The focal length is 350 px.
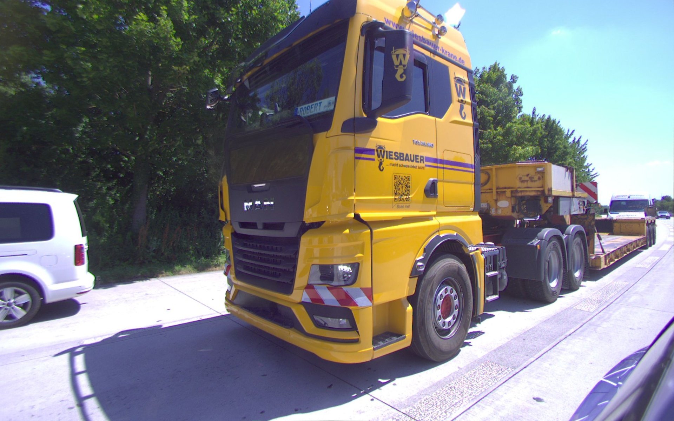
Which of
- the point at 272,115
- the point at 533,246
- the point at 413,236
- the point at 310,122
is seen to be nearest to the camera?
the point at 310,122

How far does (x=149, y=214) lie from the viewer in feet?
38.2

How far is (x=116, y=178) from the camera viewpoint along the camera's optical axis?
47.0 feet

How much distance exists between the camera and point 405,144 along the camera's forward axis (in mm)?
3139

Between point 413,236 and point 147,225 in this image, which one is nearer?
point 413,236

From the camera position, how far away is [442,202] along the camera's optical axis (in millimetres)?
3535

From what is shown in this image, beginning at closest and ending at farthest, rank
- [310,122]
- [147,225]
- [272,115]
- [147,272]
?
[310,122], [272,115], [147,272], [147,225]

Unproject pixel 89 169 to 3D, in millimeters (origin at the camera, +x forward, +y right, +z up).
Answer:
(11224, -7827, 1136)

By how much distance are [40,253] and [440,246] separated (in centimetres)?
536

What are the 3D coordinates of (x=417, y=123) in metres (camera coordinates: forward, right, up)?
(3.28, 0.80, 0.75)

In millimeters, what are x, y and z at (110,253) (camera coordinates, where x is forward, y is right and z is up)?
(9775, -6222, -1281)

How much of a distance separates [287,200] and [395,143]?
107 cm

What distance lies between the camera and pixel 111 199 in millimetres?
12319

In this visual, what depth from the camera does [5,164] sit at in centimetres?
1029

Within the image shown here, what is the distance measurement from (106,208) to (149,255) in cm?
245

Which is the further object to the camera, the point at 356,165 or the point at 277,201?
the point at 277,201

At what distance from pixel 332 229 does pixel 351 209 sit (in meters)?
0.23

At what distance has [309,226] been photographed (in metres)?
3.05

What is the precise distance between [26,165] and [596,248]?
1551cm

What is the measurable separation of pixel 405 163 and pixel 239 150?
189 cm

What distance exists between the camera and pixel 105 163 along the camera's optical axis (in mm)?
12395

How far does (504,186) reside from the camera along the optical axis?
585cm

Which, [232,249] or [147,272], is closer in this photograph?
[232,249]
